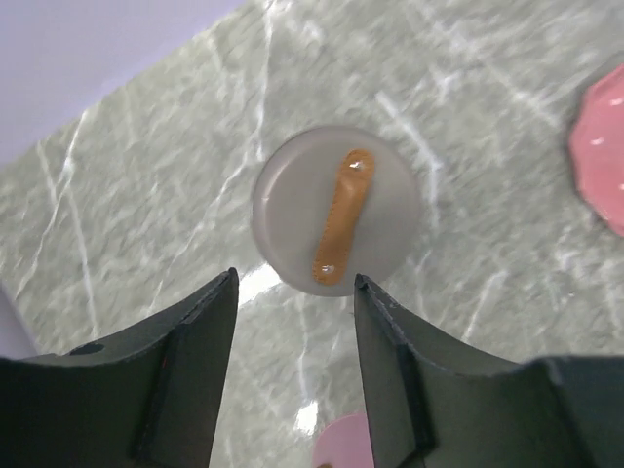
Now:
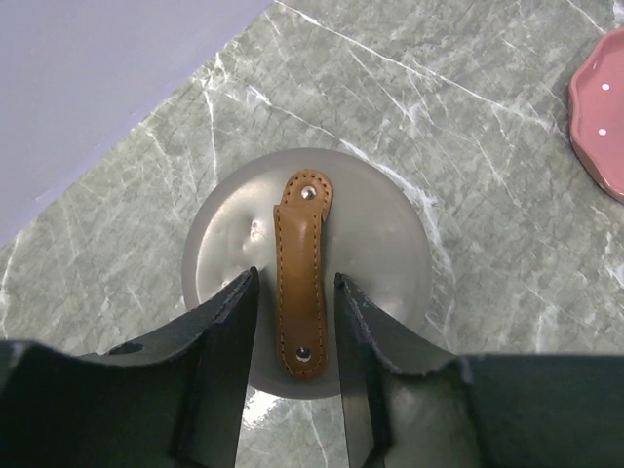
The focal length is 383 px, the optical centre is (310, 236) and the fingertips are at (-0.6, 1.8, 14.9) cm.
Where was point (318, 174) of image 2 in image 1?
[368, 154]
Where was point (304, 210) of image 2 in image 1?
[355, 180]
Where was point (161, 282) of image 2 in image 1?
[202, 181]
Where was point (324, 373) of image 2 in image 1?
[337, 283]
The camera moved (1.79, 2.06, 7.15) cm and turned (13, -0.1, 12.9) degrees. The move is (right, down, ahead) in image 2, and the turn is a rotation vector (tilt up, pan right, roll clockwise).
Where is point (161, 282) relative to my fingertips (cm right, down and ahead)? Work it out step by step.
Match in image 1: (202, 181)
Lens distortion: small
With the camera's turn undone = (202, 181) rotated by (-13, 0.1, -12.9) degrees = (203, 293)
Disparity in x = 203 − 161 = 42 px
Pixels from centre = 203 − 310 = -107 px
Depth = (focal length × move right − pixels from centre × move ahead) ÷ disparity = (383 × 1.79 − (-107) × 7.15) ÷ 42 = (685.57 − (-765.05)) ÷ 42 = 1450.62 ÷ 42 = 34.5 cm
Right of the camera = (x − centre x) × depth ÷ focal length = (161 − 310) × 34.5 ÷ 383 = -13.4 cm
Down from the camera = (y − centre y) × depth ÷ focal length = (282 − 236) × 34.5 ÷ 383 = 4.1 cm
From the fingertips = (right, down, depth) − fingertips = (-13.4, 4.1, 34.5) − (-0.6, 1.8, 14.9) = (-12.8, 2.3, 19.6) cm
Would the fingertips close on that exact spot? no
